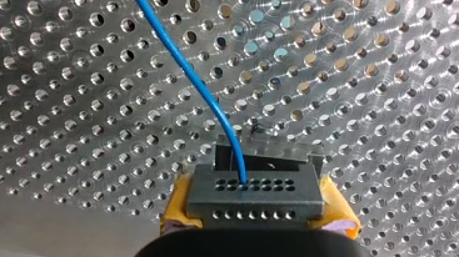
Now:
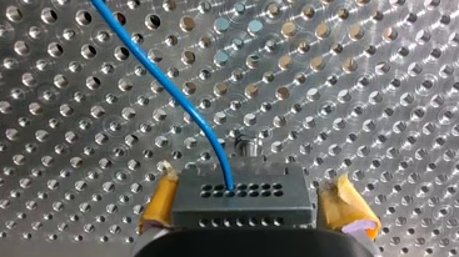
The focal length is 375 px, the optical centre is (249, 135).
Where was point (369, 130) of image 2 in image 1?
[380, 135]
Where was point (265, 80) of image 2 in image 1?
[289, 74]
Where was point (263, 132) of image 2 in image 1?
[279, 124]
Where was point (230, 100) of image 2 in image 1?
[253, 89]
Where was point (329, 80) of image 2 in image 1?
[349, 82]
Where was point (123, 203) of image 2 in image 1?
[135, 176]
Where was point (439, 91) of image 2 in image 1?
[451, 106]
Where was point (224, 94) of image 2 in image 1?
[248, 82]
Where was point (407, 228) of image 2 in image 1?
[402, 235]
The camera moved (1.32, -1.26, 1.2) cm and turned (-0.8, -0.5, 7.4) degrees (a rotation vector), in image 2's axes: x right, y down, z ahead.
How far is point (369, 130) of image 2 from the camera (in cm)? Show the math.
In image 1: (380, 135)
Lens distortion: small
Without the rotation = (380, 135) rotated by (0.8, 0.5, -7.4) degrees = (382, 113)
Shift in y = 113 - 130 = -17 px
Pixels from centre = 113 - 135 = -22 px
Depth = (focal length · move down - pixels from centre · move ahead) / shift = (375 · (-1.26) - (-22) · 1.2) / (-17) = (-472.5 - (-26.4)) / (-17) = -446.1 / (-17) = 26.2 cm
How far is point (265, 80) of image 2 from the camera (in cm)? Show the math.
In image 1: (289, 74)
Lens distortion: small
Without the rotation = (289, 74) rotated by (0.8, 0.5, -7.4) degrees = (284, 64)
Shift in x = 284 - 265 = 19 px
Pixels from centre = 284 - 249 = 35 px
Depth = (focal length · move right - pixels from centre · move ahead) / shift = (375 · 1.32 - 35 · 1.2) / 19 = (495 - 42) / 19 = 453 / 19 = 23.8 cm
